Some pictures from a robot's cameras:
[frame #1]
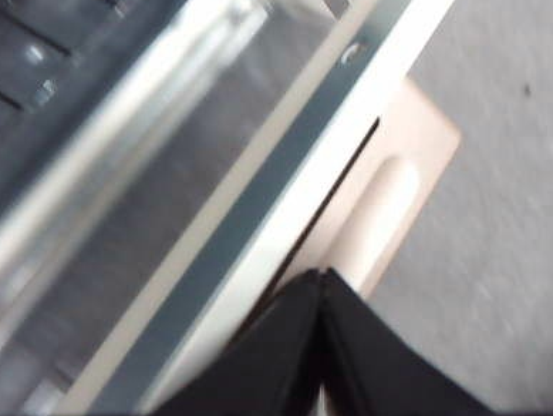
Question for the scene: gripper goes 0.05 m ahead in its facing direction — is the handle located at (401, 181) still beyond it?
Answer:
No
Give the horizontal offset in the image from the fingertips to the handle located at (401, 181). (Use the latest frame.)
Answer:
Right: 0.017 m
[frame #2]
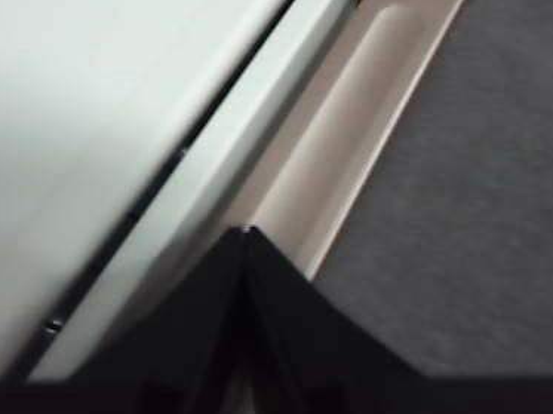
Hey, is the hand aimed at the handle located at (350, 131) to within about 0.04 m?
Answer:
Yes
